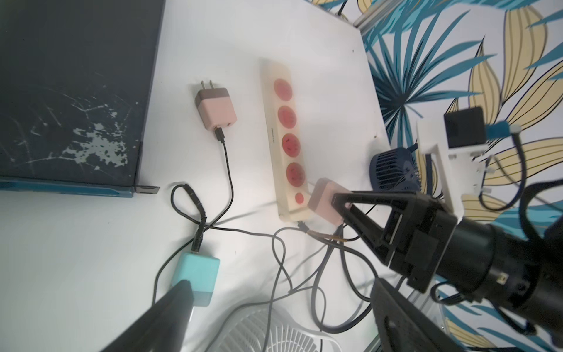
<question>From the camera's view, if the gripper moved a little leftward, would the space between it and the plug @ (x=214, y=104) get larger or smaller?
A) smaller
B) larger</question>
<answer>A</answer>
<question>When listing objects in order starting from the image's left edge, does the plug come after or before the gripper?
A) after
B) before</question>
<answer>B</answer>
